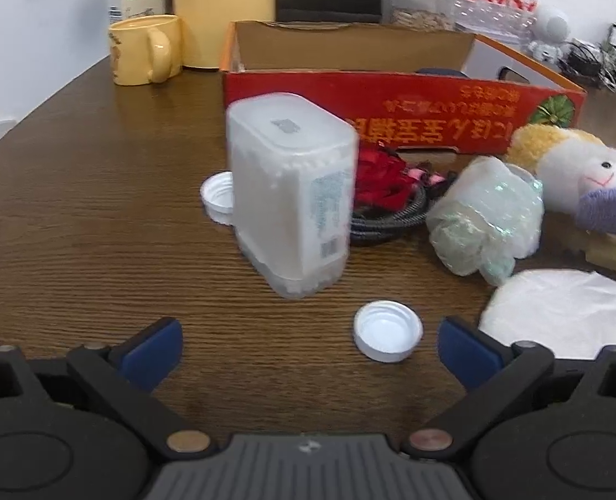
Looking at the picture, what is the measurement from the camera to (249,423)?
0.15 m

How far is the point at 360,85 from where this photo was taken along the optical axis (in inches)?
10.88

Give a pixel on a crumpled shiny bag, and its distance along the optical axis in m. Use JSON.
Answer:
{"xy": [486, 220], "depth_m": 0.186}

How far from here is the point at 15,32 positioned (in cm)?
64.2

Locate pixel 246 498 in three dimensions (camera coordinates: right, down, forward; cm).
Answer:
(-0.9, 3.5, 4.9)

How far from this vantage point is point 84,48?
690 millimetres

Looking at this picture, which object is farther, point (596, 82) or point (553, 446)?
point (596, 82)

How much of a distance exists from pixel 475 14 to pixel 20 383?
0.80m

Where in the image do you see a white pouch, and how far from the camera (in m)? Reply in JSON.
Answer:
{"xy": [574, 314], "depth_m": 0.162}

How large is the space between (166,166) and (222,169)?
46 mm

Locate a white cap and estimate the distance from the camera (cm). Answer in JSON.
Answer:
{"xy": [387, 329], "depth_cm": 18.0}

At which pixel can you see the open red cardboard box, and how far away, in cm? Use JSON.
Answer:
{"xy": [403, 110], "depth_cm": 29.5}

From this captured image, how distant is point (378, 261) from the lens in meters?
0.23

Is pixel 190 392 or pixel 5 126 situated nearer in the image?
pixel 190 392

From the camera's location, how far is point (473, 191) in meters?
0.20

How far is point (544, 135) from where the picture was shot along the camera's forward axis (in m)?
0.24

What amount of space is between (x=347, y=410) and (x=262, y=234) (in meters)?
0.09

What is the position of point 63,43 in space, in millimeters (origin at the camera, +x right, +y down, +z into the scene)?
(-517, -422, 676)

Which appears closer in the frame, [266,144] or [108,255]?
[266,144]

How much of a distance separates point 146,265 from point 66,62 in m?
0.76

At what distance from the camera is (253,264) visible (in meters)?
0.22
